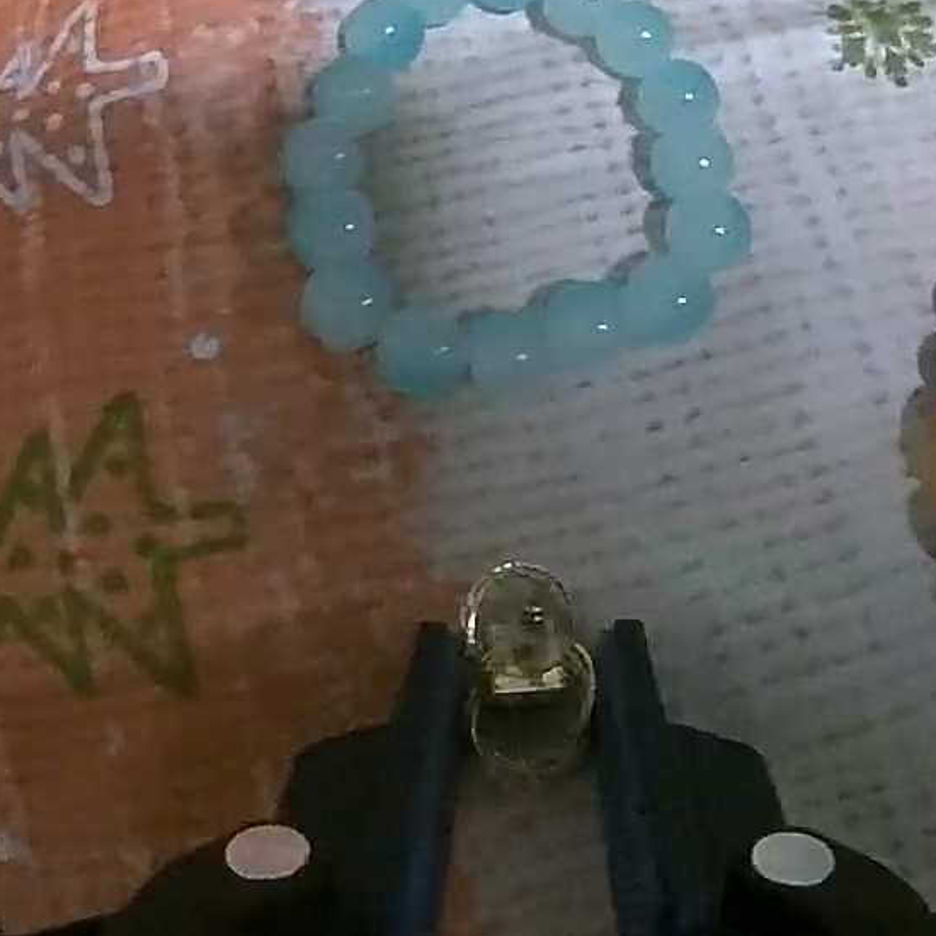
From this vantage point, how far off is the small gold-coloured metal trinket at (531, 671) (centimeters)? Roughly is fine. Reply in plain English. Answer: Estimated at 11 cm.
